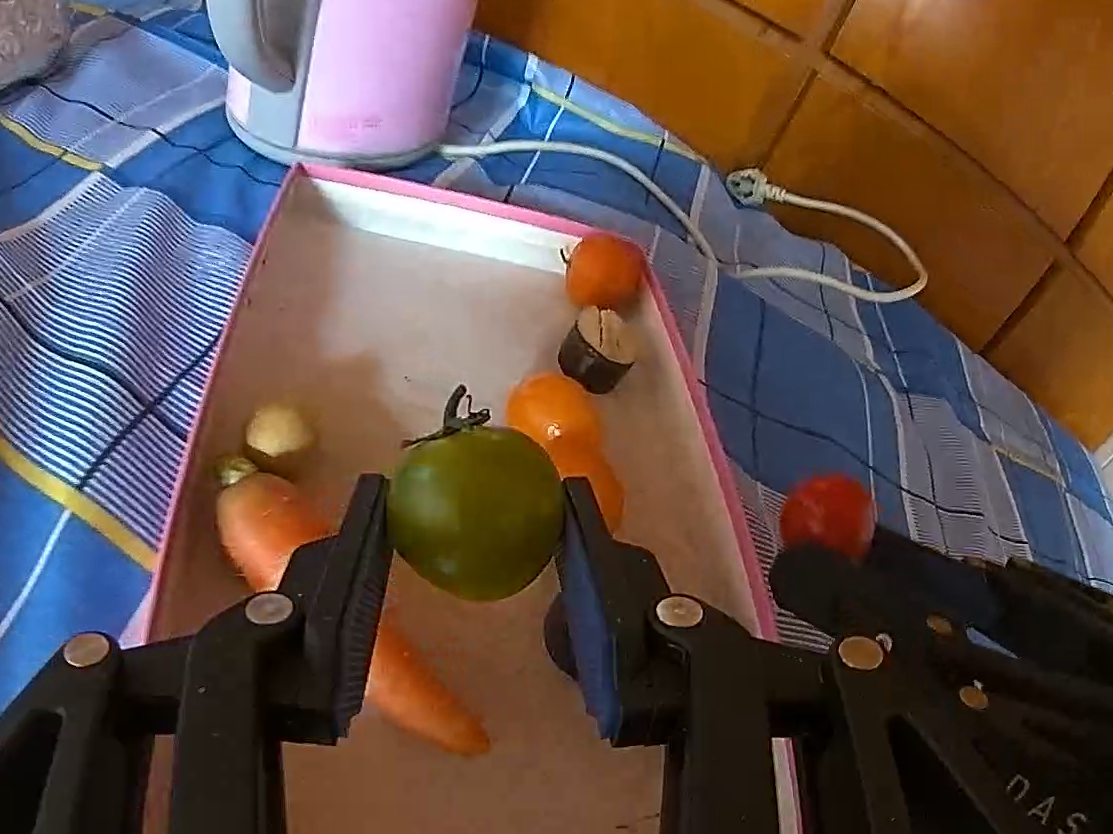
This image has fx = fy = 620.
For the green tomato located at <473, 502> and the carrot to be equally far from the camera by moving only the green tomato located at <473, 502>, should the green tomato located at <473, 502> go away from the camera or toward the camera? -> Away from the camera
Which direction, right or left as seen in the image, should the green tomato located at <473, 502> be nudged to get it closer to the red tomato located at <828, 511>? -> Right
Scanning the photo from the right edge inward, does the carrot show up later than the green tomato located at <473, 502>? -> Yes
To drop the carrot out of the shot soonest, which way should the camera pan, left or right? -> Right
If a robot cleared objects in order of distance from the camera, nearest first, would the green tomato located at <473, 502> be cleared before the carrot? -> Yes
Is the horizontal gap from the red tomato located at <828, 511> to the left edge bigger than half the image width? -> Yes
